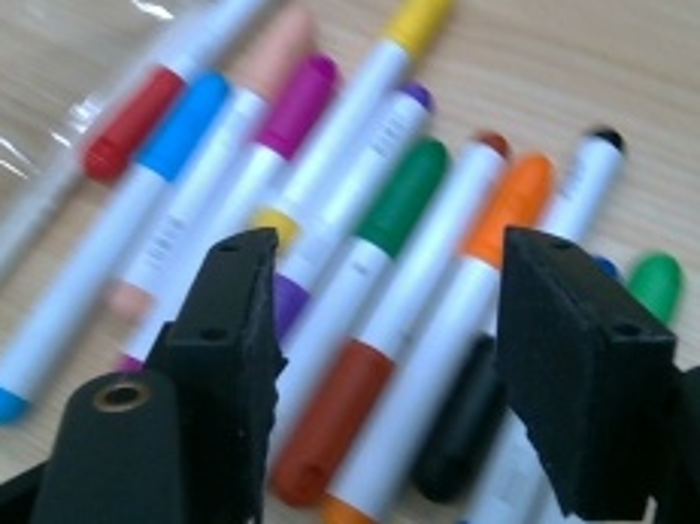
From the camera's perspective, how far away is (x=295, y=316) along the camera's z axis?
0.197 meters

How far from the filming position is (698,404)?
0.067m

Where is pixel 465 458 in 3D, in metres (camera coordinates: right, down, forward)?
(0.031, 0.053, 0.180)

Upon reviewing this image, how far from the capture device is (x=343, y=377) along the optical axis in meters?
0.188

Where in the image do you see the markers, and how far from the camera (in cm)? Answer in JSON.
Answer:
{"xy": [359, 174], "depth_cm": 21.6}

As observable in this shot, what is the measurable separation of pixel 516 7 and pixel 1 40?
212 mm

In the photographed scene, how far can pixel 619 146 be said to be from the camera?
0.753 feet

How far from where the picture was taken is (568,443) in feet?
0.258

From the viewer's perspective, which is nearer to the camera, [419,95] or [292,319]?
[292,319]

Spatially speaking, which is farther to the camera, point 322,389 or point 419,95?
point 419,95

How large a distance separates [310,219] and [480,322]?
61mm

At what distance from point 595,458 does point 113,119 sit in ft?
0.654

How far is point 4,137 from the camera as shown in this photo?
24.0cm

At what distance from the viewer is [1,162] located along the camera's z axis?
235mm

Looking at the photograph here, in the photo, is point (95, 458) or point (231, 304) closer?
point (95, 458)

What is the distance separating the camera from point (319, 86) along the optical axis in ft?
0.762

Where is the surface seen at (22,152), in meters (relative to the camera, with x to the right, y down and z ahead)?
(-0.121, -0.040, 0.237)

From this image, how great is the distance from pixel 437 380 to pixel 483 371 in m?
0.013
